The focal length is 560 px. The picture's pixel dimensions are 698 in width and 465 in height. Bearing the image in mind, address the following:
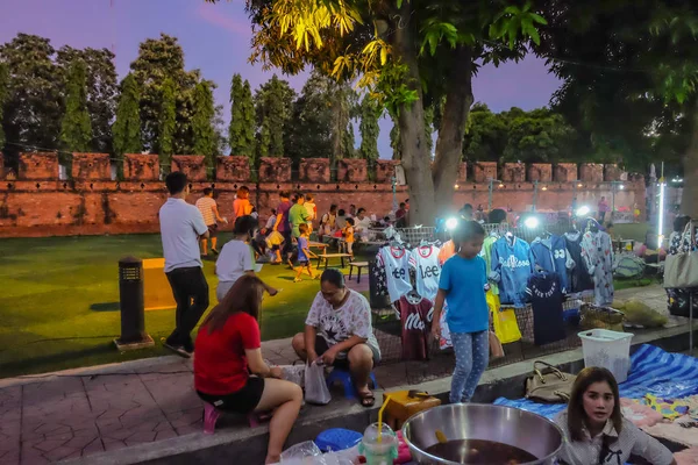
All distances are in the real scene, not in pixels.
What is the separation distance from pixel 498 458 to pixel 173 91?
34324mm

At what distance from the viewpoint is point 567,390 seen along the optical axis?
18.7ft

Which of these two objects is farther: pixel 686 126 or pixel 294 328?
pixel 686 126

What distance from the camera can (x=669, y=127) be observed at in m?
11.8

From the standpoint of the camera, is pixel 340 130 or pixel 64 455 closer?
pixel 64 455

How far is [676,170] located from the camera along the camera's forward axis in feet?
112

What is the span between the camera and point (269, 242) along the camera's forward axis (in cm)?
1452

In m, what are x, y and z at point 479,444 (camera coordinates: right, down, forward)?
(0.70, 1.14, 3.00)

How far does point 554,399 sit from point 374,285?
240 centimetres

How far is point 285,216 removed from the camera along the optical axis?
1447 centimetres

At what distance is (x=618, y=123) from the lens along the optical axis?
36.6ft

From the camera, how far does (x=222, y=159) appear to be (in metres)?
26.0

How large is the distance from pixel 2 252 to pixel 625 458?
18.5 m

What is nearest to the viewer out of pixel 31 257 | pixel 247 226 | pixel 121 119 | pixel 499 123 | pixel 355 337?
pixel 355 337

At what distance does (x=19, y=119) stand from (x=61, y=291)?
29.8m

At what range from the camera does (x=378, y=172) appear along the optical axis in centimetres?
2858

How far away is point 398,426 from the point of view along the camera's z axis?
4688mm

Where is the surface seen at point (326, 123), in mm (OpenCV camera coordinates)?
(-1532, -7347, 37594)

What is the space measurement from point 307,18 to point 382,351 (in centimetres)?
424

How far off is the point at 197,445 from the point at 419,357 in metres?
2.94

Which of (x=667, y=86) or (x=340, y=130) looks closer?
(x=667, y=86)

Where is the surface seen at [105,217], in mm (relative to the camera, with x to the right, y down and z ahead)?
(-10872, -649, 24828)

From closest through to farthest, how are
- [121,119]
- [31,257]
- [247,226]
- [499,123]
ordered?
[247,226] < [31,257] < [121,119] < [499,123]
